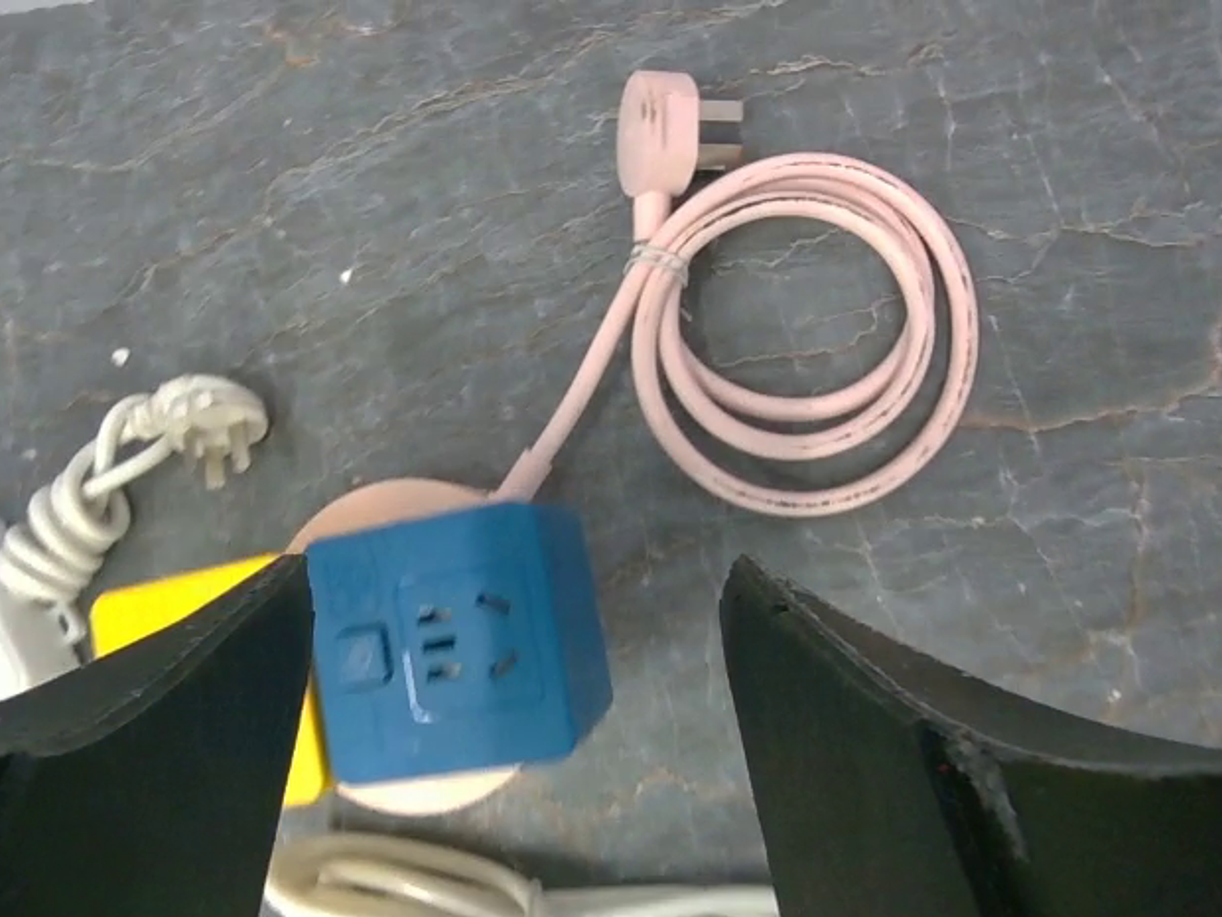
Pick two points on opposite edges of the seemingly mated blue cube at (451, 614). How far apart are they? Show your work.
Real size ~ 5.7 cm
Opposite edges: (436, 517), (476, 768)
Size in the image = sqrt((476 - 436)**2 + (768 - 517)**2) = 254 px
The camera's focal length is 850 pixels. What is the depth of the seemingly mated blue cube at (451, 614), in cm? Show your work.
Depth = focal length * real size / size in the image = 850 * 5.7 / 254 = 19.1 cm
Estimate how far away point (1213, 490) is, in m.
0.23
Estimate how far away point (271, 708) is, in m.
0.12
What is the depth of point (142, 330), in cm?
32.6
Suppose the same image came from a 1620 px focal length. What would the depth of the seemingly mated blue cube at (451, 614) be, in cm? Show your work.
Depth = focal length * real size / size in the image = 1620 * 5.7 / 254 = 36.4 cm
